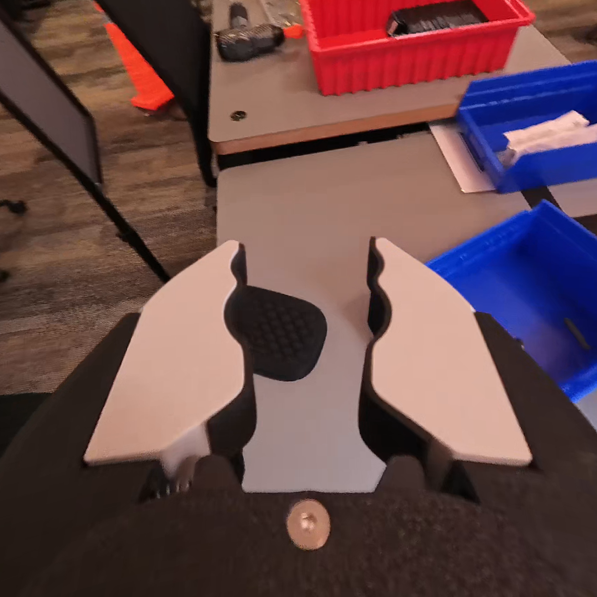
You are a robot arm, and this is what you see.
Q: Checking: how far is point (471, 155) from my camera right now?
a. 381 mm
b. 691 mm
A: b.
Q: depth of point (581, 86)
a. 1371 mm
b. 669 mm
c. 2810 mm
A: b.
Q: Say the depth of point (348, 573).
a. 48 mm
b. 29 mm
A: a.
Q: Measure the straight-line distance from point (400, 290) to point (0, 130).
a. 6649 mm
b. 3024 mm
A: b.
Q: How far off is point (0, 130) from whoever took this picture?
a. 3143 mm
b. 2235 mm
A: b.
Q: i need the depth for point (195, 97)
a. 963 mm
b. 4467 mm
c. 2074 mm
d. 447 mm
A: a.
